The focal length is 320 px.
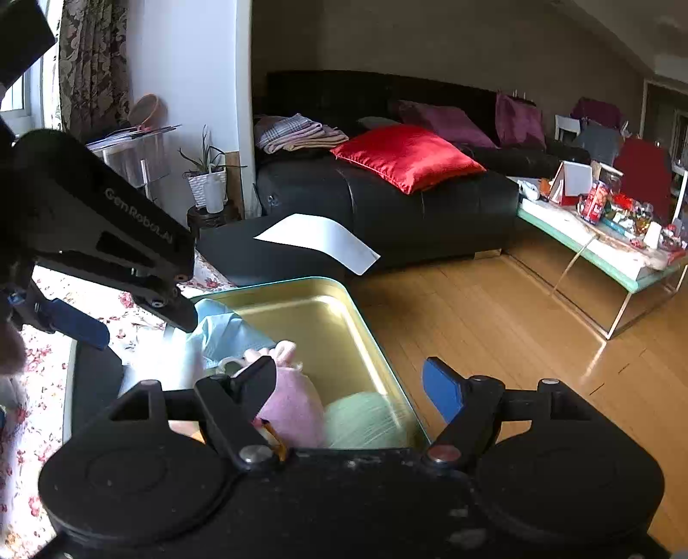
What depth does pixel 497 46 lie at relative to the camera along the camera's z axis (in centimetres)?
209.1

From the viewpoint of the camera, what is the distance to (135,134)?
0.668m

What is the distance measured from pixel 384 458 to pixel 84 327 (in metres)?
0.176

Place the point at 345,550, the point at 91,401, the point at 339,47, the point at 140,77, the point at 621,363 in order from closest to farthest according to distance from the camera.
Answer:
the point at 345,550 < the point at 91,401 < the point at 621,363 < the point at 140,77 < the point at 339,47

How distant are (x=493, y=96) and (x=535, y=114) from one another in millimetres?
456

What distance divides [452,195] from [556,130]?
291.3cm

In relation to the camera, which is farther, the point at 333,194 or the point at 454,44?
the point at 454,44

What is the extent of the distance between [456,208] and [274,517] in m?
1.084

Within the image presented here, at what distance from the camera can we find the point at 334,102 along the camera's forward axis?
75.00 inches

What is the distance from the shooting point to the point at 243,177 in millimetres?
1071

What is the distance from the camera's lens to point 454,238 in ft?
3.593

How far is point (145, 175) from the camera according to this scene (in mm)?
729

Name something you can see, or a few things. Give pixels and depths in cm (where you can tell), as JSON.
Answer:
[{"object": "cluttered glass table", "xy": [602, 241]}, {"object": "black sofa", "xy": [387, 202], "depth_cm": 92.8}, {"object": "red cushion", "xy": [409, 155], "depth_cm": 96.8}, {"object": "green scrubber ball", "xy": [365, 421]}]

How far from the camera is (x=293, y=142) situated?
110.3 centimetres

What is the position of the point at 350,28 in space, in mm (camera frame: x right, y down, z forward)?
(-3, -1838, 1761)

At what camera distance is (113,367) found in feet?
0.731

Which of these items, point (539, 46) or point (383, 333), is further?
point (539, 46)

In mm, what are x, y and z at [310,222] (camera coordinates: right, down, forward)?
(-100, -155, 782)
